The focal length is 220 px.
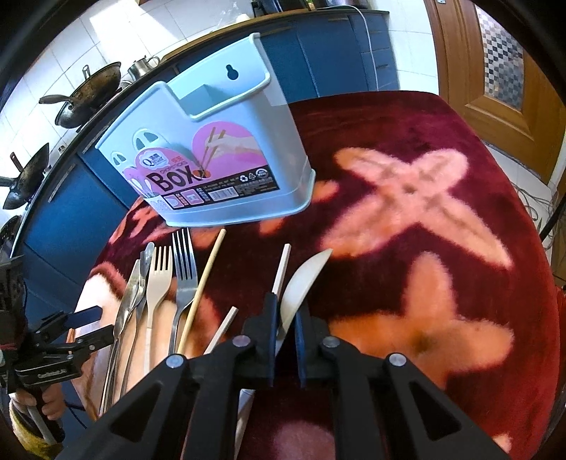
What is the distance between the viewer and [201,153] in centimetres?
13.7

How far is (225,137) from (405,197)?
0.137 m

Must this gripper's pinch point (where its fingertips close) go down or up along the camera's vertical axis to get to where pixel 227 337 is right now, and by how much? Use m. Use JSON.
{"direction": "down", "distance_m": 0.021}

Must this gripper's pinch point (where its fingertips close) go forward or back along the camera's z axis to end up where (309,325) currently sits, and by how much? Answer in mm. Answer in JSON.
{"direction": "back", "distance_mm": 36}

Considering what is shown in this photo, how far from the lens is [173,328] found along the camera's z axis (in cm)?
14.1

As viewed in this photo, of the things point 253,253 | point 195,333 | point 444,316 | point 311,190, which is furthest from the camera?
point 311,190

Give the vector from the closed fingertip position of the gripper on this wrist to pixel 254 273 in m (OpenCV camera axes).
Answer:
(-0.021, -0.017, 0.020)

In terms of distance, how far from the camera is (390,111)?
0.226 metres

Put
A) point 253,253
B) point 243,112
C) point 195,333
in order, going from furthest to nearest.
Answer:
point 253,253, point 195,333, point 243,112

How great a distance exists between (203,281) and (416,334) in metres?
0.147

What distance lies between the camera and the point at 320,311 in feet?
0.381

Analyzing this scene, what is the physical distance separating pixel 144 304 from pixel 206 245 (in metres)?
0.084

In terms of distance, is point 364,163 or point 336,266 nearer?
point 336,266

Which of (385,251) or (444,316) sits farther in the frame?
(385,251)

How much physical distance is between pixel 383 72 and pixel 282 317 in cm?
141.9

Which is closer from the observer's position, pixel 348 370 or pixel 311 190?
pixel 348 370

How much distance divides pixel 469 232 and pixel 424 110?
21.4 cm

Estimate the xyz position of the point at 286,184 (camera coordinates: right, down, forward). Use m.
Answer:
(0.002, -0.046, 0.158)

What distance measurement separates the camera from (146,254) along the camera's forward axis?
0.205 metres

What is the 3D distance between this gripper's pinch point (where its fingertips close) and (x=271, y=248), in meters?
0.046

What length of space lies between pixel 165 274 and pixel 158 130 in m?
0.124

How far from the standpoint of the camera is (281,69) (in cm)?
60.3

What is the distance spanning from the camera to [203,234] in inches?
7.87

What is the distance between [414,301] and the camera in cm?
9.8

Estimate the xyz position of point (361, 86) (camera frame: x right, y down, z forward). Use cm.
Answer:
(40.2, -82.2, 84.9)

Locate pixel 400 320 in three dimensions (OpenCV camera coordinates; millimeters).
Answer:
(60, 39, 96)

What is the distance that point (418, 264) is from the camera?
0.363 feet
